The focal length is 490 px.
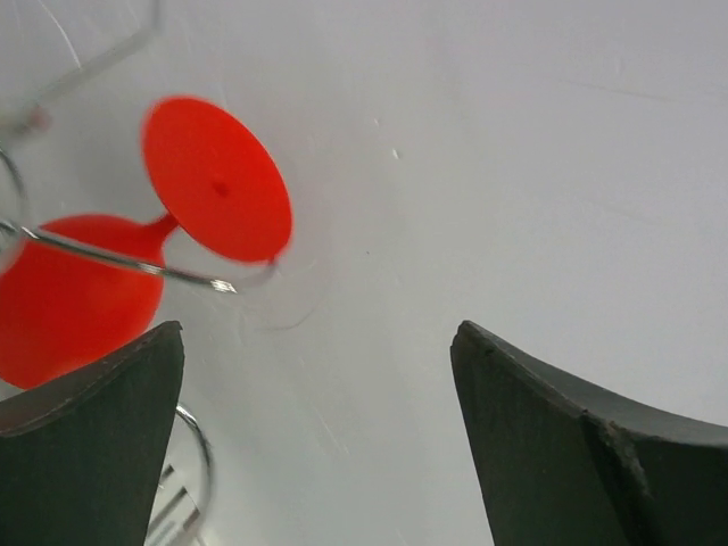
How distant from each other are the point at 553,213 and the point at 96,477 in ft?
0.807

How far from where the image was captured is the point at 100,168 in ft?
1.244

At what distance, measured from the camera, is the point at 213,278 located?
1.246ft

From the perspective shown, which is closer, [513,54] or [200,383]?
[513,54]

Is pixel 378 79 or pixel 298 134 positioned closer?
pixel 378 79

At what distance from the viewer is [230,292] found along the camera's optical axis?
0.379 m

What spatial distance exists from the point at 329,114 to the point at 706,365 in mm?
247

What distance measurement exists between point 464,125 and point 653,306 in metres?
0.137

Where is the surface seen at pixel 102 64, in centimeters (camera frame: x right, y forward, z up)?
(-19.0, 34.2, 15.2)

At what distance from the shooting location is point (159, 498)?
0.491 meters

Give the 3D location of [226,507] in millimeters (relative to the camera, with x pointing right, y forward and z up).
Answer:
(-144, 501, -246)

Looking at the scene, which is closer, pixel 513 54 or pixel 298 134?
pixel 513 54

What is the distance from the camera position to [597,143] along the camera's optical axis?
0.250 meters

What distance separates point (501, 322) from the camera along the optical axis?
30.4 centimetres

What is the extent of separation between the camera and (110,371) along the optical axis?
0.097 meters

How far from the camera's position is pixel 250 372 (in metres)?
0.405

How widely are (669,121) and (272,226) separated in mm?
187

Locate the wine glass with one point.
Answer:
[59,308]
